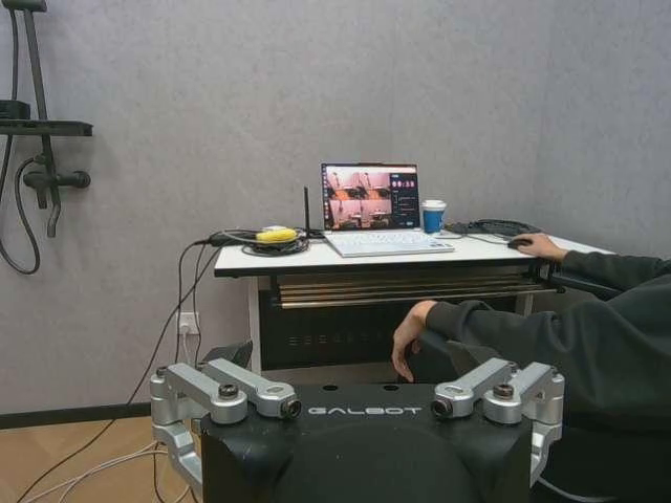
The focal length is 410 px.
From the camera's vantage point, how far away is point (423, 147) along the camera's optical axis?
157.9 cm

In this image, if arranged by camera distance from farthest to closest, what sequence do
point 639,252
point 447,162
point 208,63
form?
point 447,162, point 208,63, point 639,252

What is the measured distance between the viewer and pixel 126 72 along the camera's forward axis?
4.481 feet

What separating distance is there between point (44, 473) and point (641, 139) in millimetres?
2148

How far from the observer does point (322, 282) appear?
3.830ft

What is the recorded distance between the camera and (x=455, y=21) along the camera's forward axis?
4.906 feet

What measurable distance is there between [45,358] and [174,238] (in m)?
0.673

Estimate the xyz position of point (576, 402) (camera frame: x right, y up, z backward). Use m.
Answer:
(0.292, -0.177, -0.485)

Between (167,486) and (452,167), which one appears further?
(452,167)

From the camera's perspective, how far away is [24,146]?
4.451ft

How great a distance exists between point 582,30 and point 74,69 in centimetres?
172.5

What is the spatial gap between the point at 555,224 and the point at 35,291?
195.4 cm

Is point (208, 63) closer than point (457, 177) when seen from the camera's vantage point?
Yes

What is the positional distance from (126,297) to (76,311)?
0.188m

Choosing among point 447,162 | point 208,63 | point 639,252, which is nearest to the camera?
point 639,252

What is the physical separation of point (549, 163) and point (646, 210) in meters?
0.453

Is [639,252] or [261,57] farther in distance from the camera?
[261,57]

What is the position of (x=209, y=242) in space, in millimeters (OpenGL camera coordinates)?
(-383, 37, -1293)

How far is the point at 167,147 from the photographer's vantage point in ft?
4.717

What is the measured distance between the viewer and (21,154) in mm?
1361

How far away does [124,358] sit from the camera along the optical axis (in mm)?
1576

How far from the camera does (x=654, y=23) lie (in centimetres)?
116.2

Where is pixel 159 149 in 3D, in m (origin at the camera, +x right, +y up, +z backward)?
(-0.601, 0.369, -1.436)
